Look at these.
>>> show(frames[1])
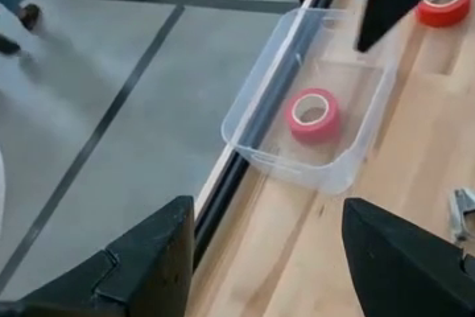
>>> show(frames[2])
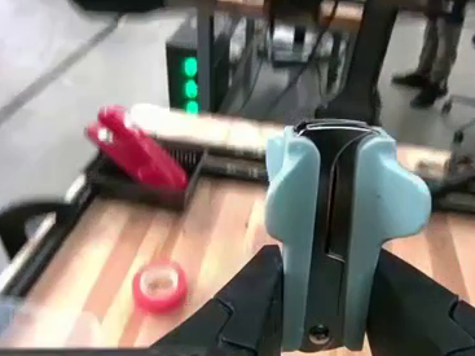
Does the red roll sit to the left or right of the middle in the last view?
left

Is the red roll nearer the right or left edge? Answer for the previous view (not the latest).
right

